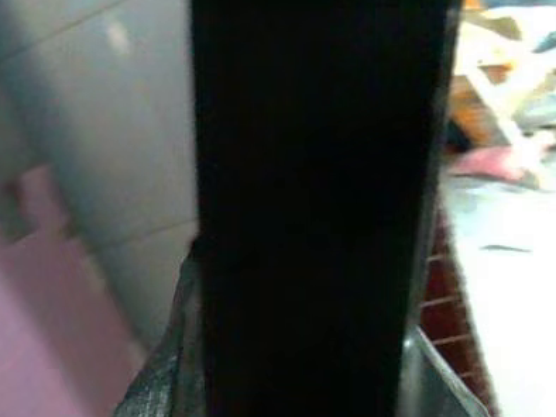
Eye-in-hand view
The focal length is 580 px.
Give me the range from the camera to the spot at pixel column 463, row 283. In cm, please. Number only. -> 59.1
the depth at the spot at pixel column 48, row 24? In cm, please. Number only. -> 59.7
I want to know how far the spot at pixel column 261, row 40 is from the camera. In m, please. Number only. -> 0.050
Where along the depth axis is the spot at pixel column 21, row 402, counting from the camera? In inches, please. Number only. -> 15.6
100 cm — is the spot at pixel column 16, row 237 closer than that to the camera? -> yes
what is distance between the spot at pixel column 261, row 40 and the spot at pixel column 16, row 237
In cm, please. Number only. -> 46.4
